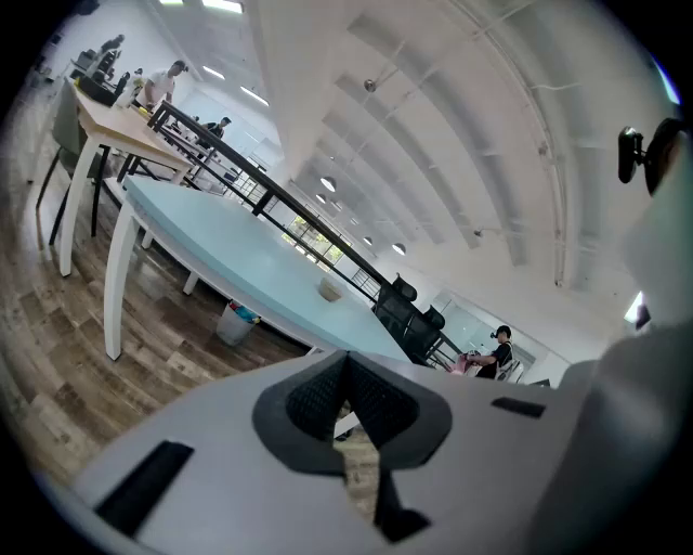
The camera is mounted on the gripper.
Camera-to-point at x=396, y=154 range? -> 11.6 ft
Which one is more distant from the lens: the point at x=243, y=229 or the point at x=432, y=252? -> The point at x=432, y=252
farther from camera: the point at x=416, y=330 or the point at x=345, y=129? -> The point at x=345, y=129
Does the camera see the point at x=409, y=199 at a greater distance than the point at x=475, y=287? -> Yes
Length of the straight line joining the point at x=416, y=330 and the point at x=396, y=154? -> 13.7 ft
